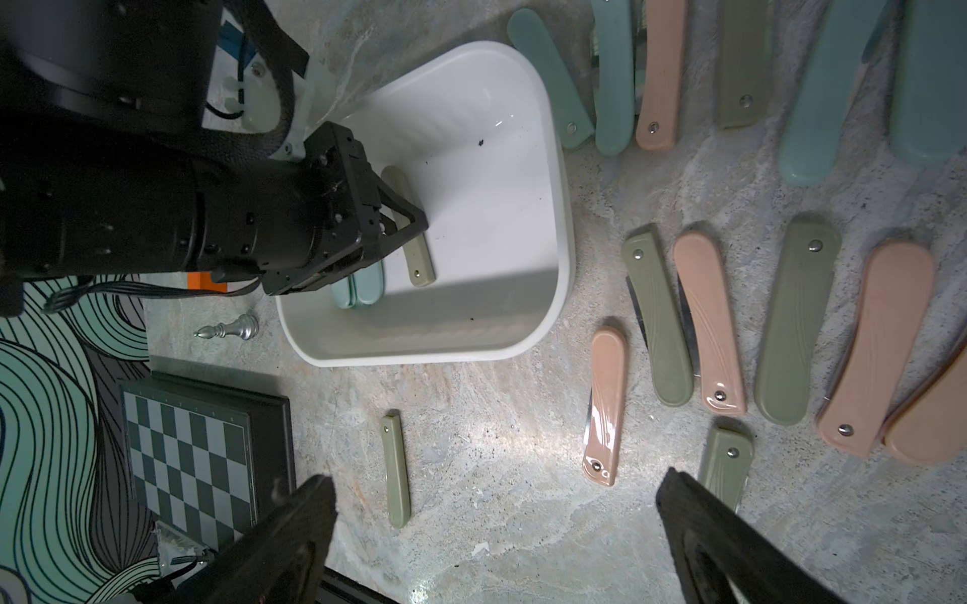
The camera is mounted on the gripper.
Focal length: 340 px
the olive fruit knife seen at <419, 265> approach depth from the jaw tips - 7.7 inches
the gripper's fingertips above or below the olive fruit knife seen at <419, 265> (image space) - Below
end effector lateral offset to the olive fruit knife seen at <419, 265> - Left: 2.3 inches
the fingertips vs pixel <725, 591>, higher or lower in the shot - Higher
